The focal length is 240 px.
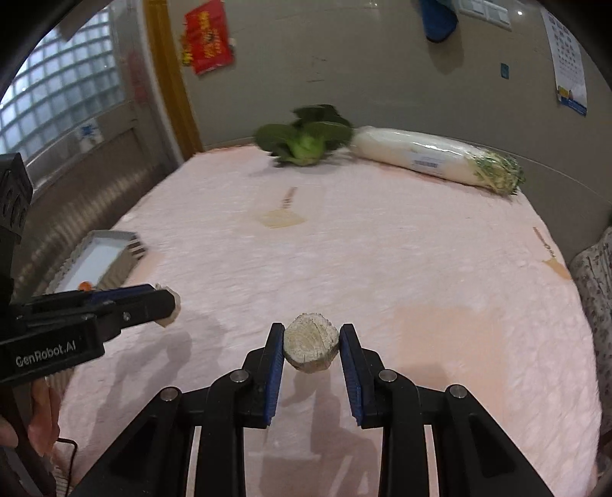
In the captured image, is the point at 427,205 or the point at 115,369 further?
the point at 427,205

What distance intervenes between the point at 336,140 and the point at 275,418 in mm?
419

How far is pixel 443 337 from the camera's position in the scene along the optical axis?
162 mm

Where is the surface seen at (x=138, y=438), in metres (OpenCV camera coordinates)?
(-0.051, 0.051, 0.043)

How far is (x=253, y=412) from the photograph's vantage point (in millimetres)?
66

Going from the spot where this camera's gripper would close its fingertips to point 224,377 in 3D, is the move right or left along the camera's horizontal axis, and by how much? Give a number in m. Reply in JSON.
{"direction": "left", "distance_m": 0.031}

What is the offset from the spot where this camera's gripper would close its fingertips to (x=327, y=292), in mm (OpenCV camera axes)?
(17, -17, 82)

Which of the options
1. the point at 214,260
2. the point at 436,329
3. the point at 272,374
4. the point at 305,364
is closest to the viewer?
the point at 272,374

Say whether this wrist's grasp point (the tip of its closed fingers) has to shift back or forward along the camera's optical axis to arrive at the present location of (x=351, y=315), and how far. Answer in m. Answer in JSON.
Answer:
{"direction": "forward", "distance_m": 0.062}

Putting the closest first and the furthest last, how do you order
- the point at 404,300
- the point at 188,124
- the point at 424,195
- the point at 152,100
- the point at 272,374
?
the point at 272,374
the point at 404,300
the point at 424,195
the point at 152,100
the point at 188,124

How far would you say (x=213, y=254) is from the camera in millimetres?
271

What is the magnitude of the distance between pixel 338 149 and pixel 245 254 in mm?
331

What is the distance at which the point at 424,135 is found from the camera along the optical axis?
311 millimetres

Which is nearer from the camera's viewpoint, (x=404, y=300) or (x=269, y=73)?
(x=404, y=300)

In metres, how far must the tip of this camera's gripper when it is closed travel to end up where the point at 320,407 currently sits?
0.060

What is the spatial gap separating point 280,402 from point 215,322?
0.098 meters

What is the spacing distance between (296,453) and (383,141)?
41.9cm

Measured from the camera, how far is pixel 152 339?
197 mm

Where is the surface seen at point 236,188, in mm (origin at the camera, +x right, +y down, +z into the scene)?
(-126, -148, 387)

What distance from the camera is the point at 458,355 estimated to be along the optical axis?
14.9 centimetres

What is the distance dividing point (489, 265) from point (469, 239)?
4.4 cm

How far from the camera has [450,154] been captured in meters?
0.285

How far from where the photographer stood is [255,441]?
130mm

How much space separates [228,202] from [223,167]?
7.56 inches

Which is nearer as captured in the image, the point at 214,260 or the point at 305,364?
the point at 305,364

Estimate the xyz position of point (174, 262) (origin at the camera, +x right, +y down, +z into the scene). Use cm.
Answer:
(-17.3, -1.1, 27.2)

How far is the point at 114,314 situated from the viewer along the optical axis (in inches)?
3.62
